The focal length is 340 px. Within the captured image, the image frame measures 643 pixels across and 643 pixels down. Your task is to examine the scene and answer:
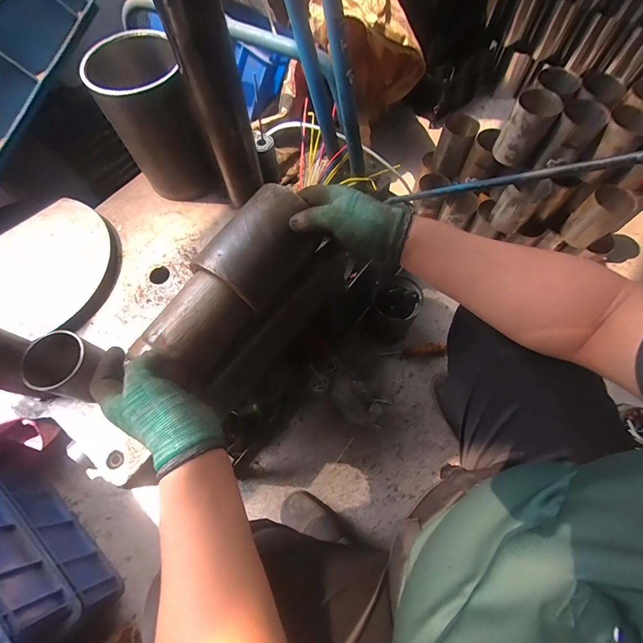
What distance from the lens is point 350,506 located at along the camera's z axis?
2.583 feet

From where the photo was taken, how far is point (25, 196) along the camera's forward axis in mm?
641

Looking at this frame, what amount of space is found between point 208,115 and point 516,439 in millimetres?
616

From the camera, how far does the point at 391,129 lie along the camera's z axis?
4.096ft

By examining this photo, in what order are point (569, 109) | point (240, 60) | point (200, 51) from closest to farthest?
point (200, 51), point (240, 60), point (569, 109)

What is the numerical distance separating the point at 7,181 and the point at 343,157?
0.61m

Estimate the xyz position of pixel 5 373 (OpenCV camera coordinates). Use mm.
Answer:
(-354, 58, 383)

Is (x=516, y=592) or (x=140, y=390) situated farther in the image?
(x=140, y=390)

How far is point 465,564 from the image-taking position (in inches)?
12.14

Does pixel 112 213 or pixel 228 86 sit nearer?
pixel 228 86

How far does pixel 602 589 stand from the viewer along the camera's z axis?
8.00 inches

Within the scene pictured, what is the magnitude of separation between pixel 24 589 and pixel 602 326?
92.9 cm

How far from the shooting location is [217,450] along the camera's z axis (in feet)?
1.06

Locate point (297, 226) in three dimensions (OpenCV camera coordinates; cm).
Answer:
(-2.9, -11.6, 41.9)

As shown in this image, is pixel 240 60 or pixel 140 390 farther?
pixel 240 60

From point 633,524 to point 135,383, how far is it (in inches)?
15.09

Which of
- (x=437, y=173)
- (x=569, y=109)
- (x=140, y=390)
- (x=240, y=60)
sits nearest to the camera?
(x=140, y=390)

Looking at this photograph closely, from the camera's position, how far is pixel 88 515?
79.3cm

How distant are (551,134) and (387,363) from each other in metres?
0.65

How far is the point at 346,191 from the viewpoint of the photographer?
39.8 centimetres

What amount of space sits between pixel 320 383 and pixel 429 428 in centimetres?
29.2

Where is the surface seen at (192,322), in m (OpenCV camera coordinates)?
(-0.146, 0.001, 0.387)

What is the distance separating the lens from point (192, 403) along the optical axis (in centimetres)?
33.5
